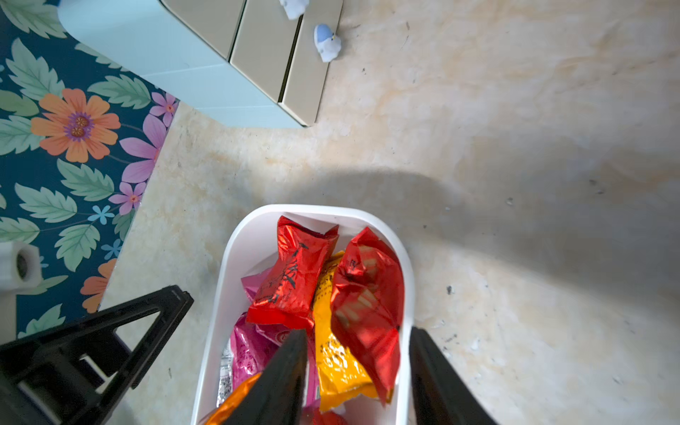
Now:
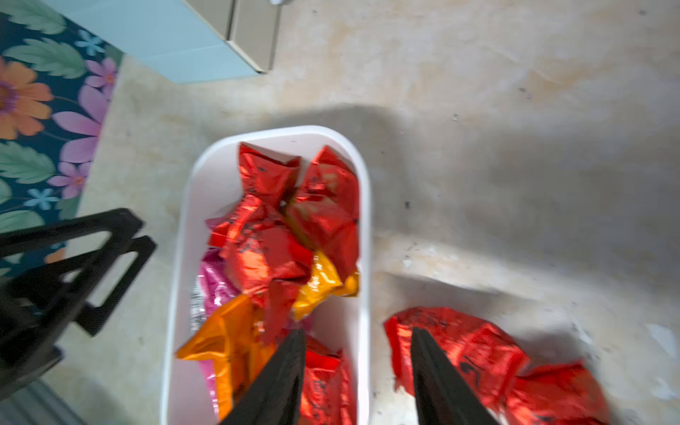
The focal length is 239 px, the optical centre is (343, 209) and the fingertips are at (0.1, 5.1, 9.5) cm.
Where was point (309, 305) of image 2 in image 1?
[337, 395]
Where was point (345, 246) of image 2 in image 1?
[385, 359]
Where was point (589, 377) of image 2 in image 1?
out of view
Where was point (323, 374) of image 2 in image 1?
out of view
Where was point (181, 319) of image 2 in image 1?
[210, 379]
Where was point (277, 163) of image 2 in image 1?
[317, 236]
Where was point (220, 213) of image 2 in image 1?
[255, 270]
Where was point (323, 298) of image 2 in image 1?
[352, 392]
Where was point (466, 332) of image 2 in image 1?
out of view
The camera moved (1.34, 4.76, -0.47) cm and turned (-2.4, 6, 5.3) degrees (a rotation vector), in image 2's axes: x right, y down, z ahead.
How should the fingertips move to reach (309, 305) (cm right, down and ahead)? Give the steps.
In image 1: (337, 395)
Lens distortion: small
Without the rotation = (337, 395) rotated by (2.4, -6, -5.3) degrees = (329, 381)
Parallax in y = 381 - 305 = 76 px
Pixels from centre = 381 - 209 = 172 px
Depth = (focal length * move down - pixels from centre * move ahead) / parallax = (239 * 4.76 - 172 * (-0.47)) / 76 = (1137.64 - (-80.84)) / 76 = 1218.48 / 76 = 16.0 cm
Right of the camera: about -2.3 cm
Down from the camera: about 6.1 cm
From the fingertips = (right, down, depth) - fingertips = (-2.3, 6.1, 16.0) - (0.1, 5.1, 9.5) = (-2.4, 1.0, 6.5) cm
Between the fingers? no
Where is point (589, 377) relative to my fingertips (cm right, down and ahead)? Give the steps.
In image 1: out of view, so can't triangulate
Depth: about 14.4 cm
Right of the camera: about 14.9 cm
Down from the camera: about 9.5 cm
From the fingertips = (right, down, depth) - fingertips = (14.9, 9.5, 14.4) - (0.1, 5.1, 9.5) = (14.8, 4.4, 4.9) cm
Between the fingers? no
